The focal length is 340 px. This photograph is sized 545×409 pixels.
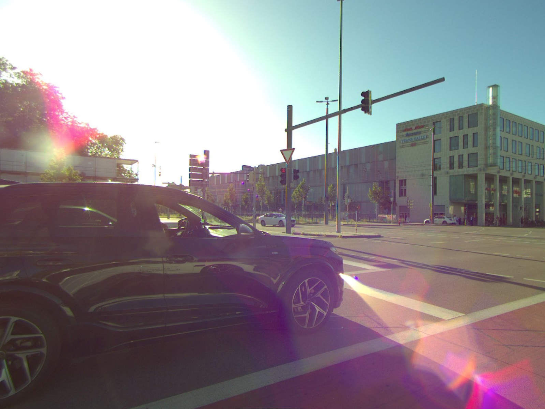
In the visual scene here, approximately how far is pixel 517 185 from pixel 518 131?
10.8 metres

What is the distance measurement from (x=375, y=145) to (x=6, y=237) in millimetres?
81677

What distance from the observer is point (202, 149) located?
1309 inches

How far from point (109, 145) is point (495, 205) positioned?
242 ft

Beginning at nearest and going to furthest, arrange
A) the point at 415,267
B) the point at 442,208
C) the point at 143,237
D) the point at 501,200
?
1. the point at 143,237
2. the point at 415,267
3. the point at 442,208
4. the point at 501,200

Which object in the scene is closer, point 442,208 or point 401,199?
point 442,208

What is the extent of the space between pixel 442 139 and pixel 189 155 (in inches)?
2102

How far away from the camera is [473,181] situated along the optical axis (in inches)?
2561

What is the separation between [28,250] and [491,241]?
60.2 feet

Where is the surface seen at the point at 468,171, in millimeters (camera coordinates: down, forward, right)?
(-5973, 62656, 36513)

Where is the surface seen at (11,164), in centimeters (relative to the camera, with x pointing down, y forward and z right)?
(-452, 3986, -3102)

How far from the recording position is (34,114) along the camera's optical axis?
46766 millimetres

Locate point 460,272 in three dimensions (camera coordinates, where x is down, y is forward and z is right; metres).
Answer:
(1.52, 7.73, 4.34)

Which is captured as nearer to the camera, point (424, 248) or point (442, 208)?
point (424, 248)

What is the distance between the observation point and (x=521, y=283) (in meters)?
6.78

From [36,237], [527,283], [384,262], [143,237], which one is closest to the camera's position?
[36,237]

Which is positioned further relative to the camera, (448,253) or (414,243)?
(414,243)

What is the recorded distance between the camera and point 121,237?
2968 mm

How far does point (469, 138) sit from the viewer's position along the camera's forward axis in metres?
61.7

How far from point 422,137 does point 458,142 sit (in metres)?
7.42

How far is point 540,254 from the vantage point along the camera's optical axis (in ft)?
36.5

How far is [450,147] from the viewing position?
64433 mm

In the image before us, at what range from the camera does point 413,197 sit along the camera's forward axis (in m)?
70.3
